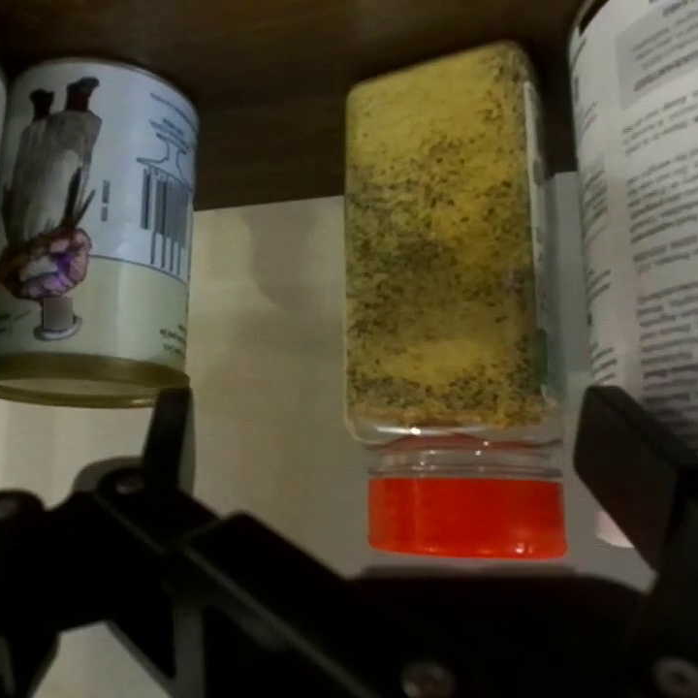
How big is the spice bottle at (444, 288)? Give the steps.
True size ≈ 14.3 cm
Endpoints: (430, 62), (462, 555)
Size in the image = √((462 − 430)² + (555 − 62)²) = 494 px
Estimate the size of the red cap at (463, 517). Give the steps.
True size ≈ 5.2 cm
Endpoints: (369, 515), (564, 520)
Size in the image = √((564 − 369)² + (520 − 515)²) = 195 px
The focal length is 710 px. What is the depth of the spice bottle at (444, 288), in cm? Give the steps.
Distance = focal length × true size ÷ size in the image = 710 × 14.3 ÷ 494 = 20.6 cm
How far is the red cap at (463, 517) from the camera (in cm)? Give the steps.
Distance = focal length × true size ÷ size in the image = 710 × 5.2 ÷ 195 = 18.9 cm
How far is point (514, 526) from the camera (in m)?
0.184
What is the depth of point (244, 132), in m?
0.269
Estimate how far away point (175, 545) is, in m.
0.094
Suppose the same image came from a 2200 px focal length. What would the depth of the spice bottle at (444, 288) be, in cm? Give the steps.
Distance = focal length × true size ÷ size in the image = 2200 × 14.3 ÷ 494 = 63.7 cm
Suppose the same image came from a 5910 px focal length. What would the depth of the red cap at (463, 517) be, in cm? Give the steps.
Distance = focal length × true size ÷ size in the image = 5910 × 5.2 ÷ 195 = 157.6 cm
